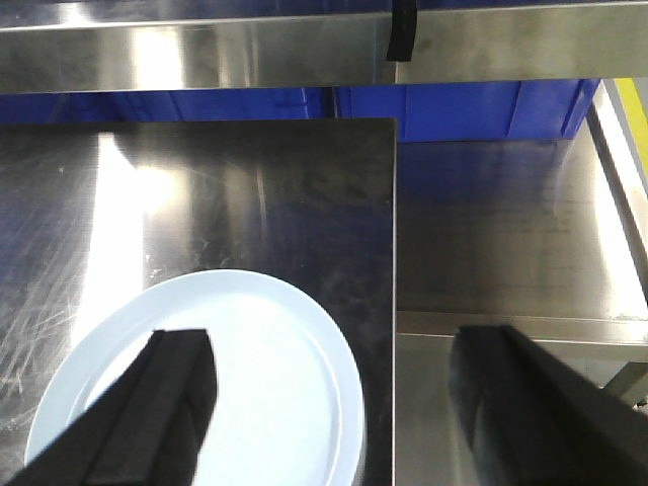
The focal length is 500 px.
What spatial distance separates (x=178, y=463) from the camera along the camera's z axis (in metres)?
0.085

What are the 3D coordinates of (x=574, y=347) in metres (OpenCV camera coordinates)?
(0.349, 0.170, 0.713)

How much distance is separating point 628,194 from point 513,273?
25.4 centimetres

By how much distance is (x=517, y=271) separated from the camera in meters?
0.801

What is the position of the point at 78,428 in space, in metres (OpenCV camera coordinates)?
(-0.037, 0.031, 0.077)

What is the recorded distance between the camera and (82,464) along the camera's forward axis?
71mm

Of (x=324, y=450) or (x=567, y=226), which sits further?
(x=567, y=226)

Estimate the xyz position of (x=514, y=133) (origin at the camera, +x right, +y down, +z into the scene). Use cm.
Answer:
(36.2, -17.8, 96.6)

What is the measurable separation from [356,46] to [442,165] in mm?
634

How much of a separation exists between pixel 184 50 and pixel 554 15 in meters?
0.263

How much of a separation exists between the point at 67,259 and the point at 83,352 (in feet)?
0.325

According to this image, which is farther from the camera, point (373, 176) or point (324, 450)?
point (373, 176)

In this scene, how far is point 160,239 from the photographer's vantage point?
383mm

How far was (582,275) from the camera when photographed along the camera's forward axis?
78.2 cm

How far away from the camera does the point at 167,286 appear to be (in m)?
0.331

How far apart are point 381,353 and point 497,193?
26.63 inches

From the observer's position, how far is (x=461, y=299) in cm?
78.2

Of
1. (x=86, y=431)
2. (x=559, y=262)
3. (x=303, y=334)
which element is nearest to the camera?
(x=86, y=431)

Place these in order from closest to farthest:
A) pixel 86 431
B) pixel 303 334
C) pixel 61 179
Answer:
pixel 86 431 < pixel 303 334 < pixel 61 179

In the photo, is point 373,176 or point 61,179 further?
point 61,179

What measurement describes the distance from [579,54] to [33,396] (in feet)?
1.393

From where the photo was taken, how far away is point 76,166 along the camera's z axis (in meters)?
0.443

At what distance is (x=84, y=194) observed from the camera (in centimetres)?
42.2
